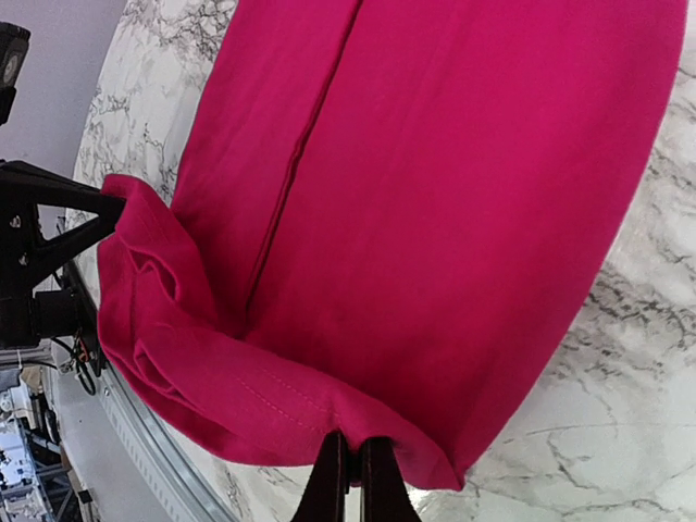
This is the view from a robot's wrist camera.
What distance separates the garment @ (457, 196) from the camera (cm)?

Roughly 13.5 centimetres.

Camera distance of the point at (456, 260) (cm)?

About 13.4 centimetres.

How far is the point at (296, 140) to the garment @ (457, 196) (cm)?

I'd say 8.8 centimetres.

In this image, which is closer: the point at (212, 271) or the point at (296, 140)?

The nearer one is the point at (296, 140).

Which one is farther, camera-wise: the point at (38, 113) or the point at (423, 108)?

The point at (38, 113) is further.

